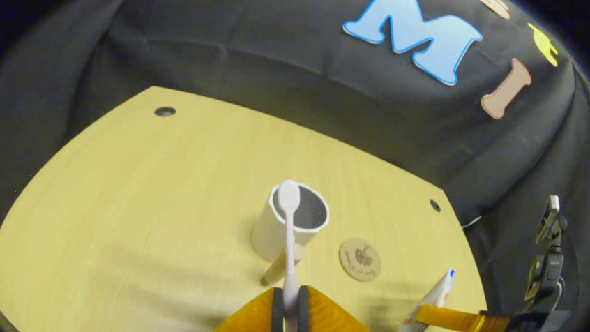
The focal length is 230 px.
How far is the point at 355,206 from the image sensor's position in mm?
506

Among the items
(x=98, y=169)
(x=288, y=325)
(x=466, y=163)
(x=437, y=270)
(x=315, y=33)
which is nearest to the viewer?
(x=288, y=325)

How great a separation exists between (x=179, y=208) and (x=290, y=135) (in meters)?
0.431

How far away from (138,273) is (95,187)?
0.210m

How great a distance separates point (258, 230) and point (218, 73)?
64.0 centimetres

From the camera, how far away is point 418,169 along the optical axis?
0.772 m

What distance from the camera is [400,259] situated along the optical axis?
1.356ft

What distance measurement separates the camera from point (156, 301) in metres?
0.190

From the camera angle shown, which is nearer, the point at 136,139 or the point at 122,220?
the point at 122,220

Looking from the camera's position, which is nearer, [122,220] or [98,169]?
[122,220]

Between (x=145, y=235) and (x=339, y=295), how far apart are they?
325 millimetres

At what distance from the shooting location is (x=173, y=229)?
0.293 metres

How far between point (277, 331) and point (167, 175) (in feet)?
1.283

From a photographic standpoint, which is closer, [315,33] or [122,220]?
[122,220]

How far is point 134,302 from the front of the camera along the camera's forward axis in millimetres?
175

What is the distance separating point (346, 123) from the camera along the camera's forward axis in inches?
28.66

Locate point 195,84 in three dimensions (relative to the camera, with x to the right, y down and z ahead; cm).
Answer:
(-34.9, -35.2, 70.7)

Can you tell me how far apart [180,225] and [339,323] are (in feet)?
0.982

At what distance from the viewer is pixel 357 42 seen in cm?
57.4

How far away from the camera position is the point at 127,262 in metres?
0.215

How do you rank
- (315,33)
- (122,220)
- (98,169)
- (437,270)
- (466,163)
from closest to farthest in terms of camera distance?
(122,220)
(98,169)
(437,270)
(315,33)
(466,163)

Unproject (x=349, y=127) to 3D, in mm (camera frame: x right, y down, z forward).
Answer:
(184, -153, 735)

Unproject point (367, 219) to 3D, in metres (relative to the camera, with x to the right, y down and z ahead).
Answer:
(0.171, 0.136, 0.485)
